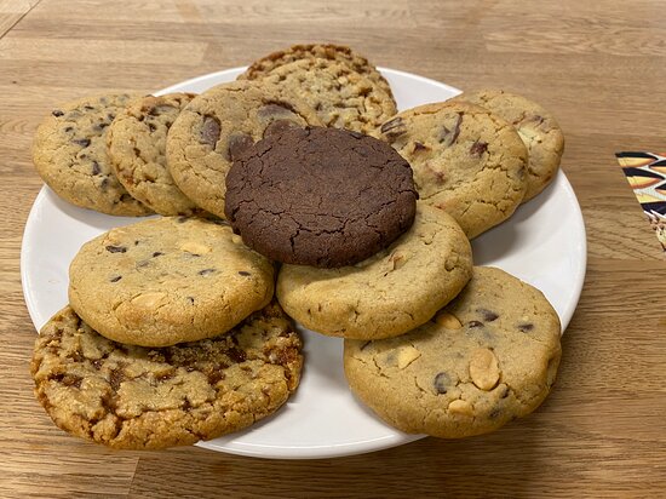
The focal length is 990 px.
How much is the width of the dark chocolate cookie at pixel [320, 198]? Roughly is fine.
8 centimetres

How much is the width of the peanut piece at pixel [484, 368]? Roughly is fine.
1 centimetre

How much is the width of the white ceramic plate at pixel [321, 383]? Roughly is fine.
25 centimetres

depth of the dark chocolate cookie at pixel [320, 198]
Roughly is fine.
43 centimetres

